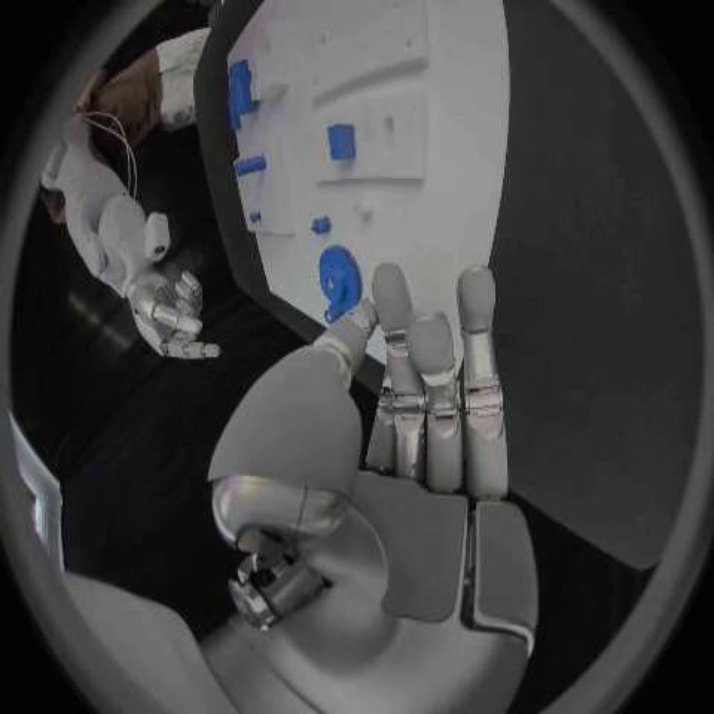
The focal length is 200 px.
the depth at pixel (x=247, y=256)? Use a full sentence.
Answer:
Pixel (x=247, y=256) is at a depth of 16.5 in.
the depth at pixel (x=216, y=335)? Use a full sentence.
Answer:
Pixel (x=216, y=335) is at a depth of 43.8 in.
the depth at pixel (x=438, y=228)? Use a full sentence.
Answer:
Pixel (x=438, y=228) is at a depth of 5.1 in.
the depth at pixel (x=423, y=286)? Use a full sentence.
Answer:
Pixel (x=423, y=286) is at a depth of 6.4 in.
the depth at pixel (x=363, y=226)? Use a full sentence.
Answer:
Pixel (x=363, y=226) is at a depth of 6.7 in.
